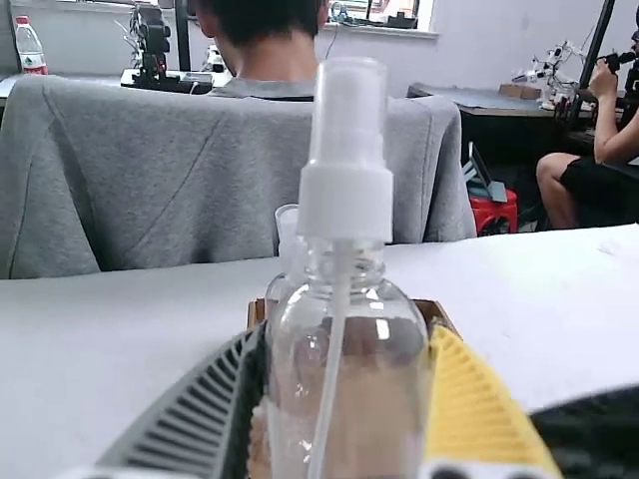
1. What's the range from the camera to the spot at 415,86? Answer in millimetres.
2280 millimetres
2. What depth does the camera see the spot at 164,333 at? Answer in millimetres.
374 millimetres
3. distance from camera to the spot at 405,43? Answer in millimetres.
2265 millimetres
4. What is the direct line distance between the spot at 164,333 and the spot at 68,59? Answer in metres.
2.046 metres
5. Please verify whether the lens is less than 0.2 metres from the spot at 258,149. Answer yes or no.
No
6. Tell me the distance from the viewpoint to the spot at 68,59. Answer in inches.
77.1 inches
